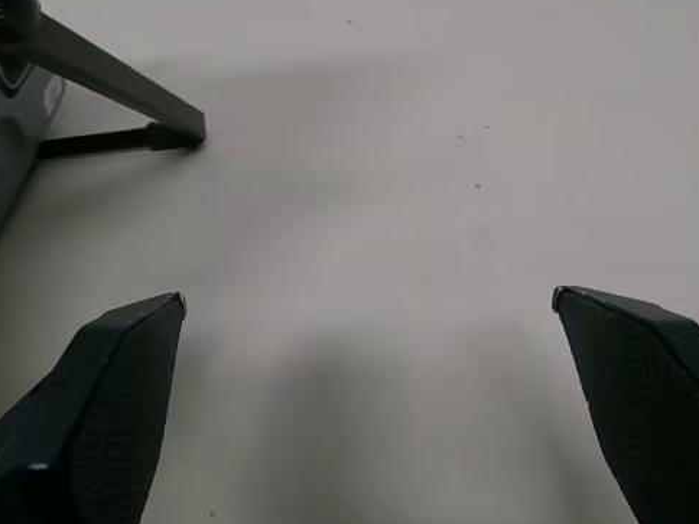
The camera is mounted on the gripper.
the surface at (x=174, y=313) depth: 0.095 m
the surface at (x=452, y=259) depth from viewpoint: 0.142 m
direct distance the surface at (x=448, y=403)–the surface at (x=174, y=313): 0.059 m
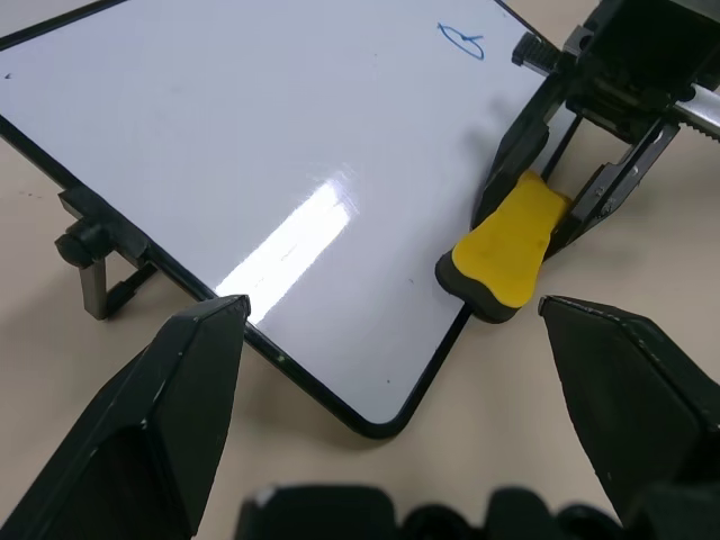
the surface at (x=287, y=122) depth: 0.175 m
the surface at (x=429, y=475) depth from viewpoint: 0.141 m
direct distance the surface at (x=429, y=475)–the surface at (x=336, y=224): 0.092 m
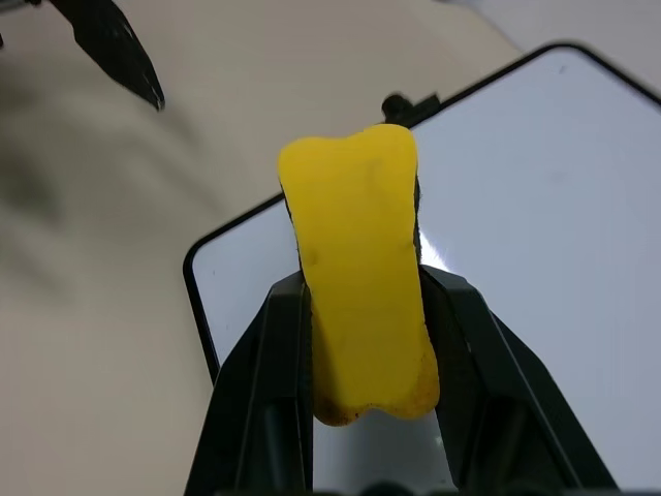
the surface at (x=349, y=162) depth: 0.095 m
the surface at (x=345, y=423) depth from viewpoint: 0.084 m
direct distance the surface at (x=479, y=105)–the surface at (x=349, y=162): 0.102 m
